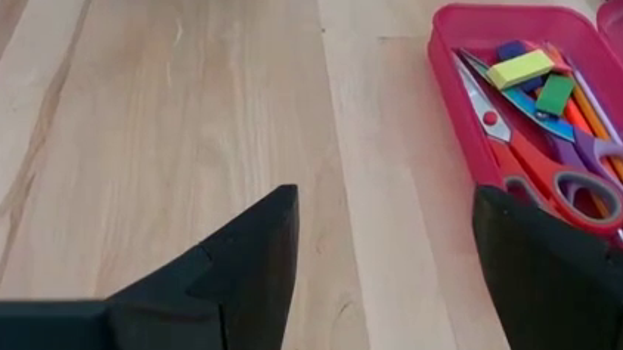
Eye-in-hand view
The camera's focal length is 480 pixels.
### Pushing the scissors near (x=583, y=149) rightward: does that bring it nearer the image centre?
No

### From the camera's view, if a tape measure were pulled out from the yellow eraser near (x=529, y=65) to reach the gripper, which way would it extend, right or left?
Left

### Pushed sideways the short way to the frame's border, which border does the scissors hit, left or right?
Right

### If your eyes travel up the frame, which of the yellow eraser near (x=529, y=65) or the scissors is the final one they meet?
The yellow eraser

